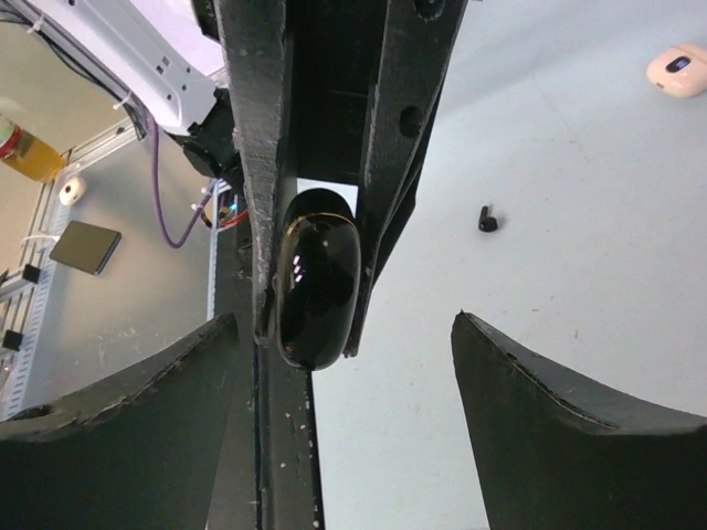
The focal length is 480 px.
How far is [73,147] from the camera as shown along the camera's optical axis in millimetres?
961

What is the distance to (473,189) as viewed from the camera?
484 mm

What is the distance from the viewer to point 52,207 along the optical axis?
2.869 ft

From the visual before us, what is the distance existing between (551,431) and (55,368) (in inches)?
29.41

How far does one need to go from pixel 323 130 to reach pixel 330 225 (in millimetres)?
61

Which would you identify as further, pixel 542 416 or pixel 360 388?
pixel 360 388

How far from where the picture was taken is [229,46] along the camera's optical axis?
13.4cm

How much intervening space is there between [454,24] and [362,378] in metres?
0.36

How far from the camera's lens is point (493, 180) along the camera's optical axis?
0.48 m

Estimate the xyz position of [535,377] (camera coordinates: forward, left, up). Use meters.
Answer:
(0.092, -0.035, -0.022)

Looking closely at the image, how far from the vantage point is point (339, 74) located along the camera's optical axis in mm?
158

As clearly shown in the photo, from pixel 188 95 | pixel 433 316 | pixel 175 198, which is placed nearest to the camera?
pixel 433 316

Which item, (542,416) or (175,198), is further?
(175,198)

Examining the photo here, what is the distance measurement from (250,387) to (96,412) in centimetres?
43.9

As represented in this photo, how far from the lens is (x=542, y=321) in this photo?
395mm

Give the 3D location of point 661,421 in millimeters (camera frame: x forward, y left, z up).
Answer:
(66, -43, -22)

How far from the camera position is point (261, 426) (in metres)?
0.47

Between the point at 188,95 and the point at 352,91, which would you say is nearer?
the point at 352,91

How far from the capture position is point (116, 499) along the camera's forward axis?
6.9 cm

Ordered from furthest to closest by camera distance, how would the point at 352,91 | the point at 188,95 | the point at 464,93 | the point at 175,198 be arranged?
the point at 175,198
the point at 464,93
the point at 188,95
the point at 352,91

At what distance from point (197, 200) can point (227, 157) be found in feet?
0.58

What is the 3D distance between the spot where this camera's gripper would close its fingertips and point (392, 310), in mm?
318

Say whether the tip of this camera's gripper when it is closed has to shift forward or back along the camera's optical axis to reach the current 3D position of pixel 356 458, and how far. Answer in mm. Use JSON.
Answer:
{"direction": "forward", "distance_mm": 265}

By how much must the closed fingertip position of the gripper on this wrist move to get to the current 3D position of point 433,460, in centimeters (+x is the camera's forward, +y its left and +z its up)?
(23.6, -6.7, -14.2)

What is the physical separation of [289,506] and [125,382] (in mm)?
382

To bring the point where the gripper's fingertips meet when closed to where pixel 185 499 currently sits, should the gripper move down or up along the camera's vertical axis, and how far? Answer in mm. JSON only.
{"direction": "down", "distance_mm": 31}

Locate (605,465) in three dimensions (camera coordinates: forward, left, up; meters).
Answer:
(0.061, -0.032, -0.026)
